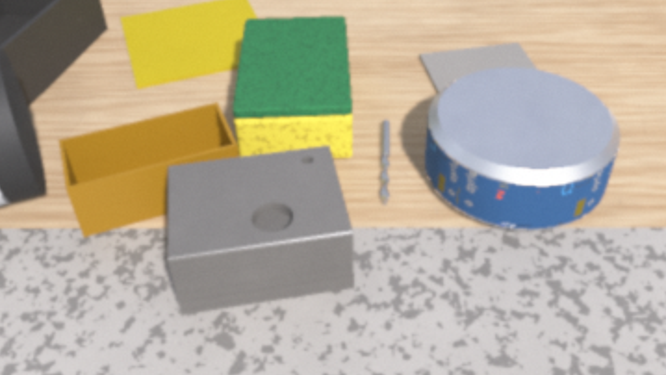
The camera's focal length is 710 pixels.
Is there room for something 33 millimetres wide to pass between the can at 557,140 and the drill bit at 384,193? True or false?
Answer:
false
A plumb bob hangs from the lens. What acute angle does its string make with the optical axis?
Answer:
47°
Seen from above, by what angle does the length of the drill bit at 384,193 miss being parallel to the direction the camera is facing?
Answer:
5°
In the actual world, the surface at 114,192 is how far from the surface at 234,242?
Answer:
73 millimetres
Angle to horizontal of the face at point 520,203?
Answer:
90°
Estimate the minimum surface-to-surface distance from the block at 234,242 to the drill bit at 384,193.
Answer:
22 millimetres
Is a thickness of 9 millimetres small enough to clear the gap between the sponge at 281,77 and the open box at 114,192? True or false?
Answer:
false
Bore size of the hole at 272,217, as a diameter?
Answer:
16 millimetres
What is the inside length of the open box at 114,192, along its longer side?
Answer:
71 millimetres
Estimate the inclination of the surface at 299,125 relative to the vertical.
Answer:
2°
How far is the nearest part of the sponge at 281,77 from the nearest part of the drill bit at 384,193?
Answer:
14 millimetres
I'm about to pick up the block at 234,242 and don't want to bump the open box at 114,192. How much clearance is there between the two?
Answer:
6 millimetres
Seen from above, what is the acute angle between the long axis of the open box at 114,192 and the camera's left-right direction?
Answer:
21°
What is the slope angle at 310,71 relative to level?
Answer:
0°
